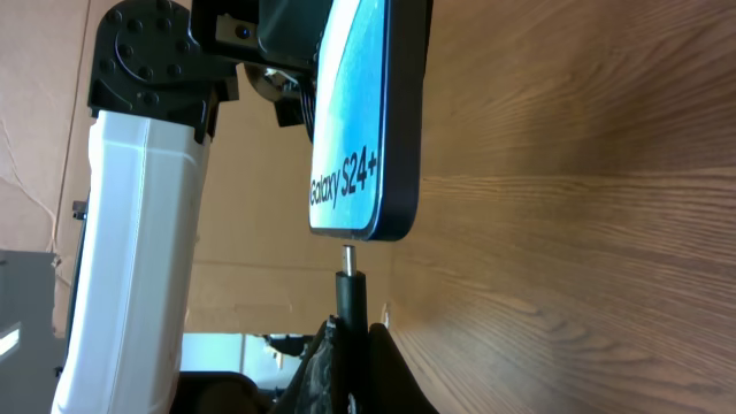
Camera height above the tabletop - 346 mm
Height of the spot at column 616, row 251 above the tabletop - 0 mm
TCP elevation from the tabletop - 315 mm
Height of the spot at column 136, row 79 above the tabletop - 408 mm
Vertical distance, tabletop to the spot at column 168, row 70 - 393 mm
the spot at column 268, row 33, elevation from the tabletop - 344 mm
